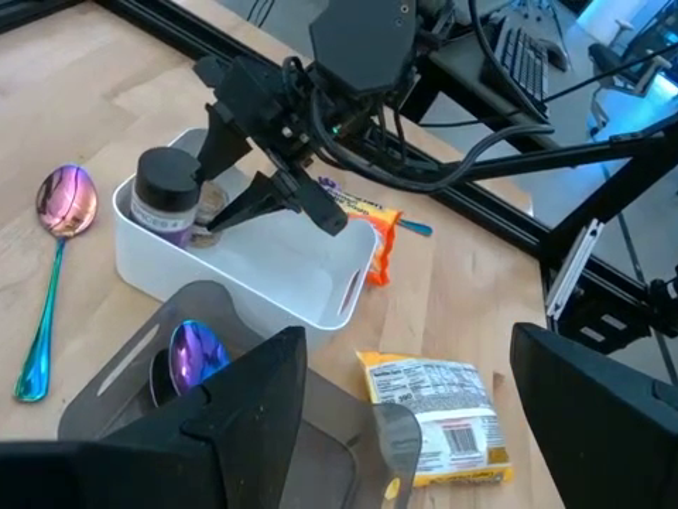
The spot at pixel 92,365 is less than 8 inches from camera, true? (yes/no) no
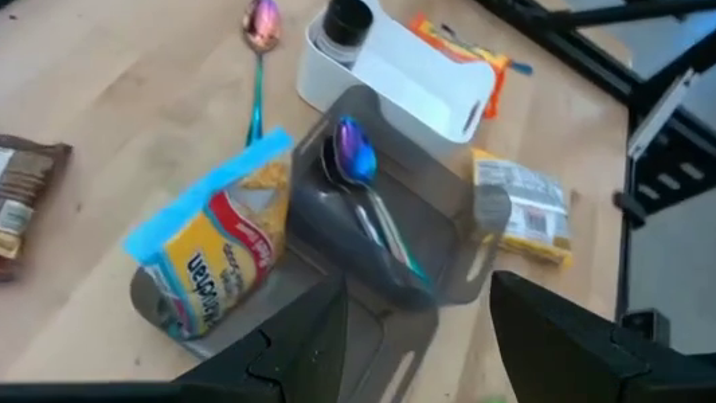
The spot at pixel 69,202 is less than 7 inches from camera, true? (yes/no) no
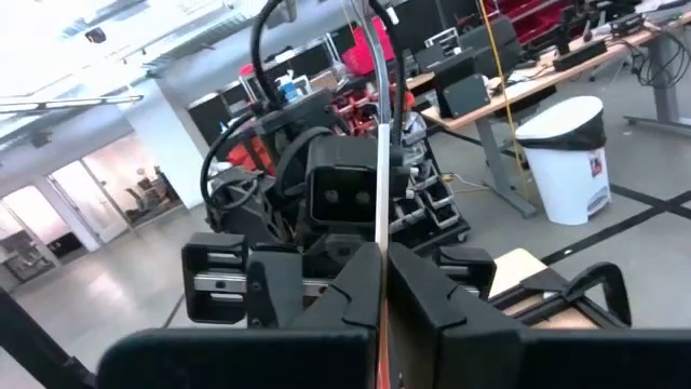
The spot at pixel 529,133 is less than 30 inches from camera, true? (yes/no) no
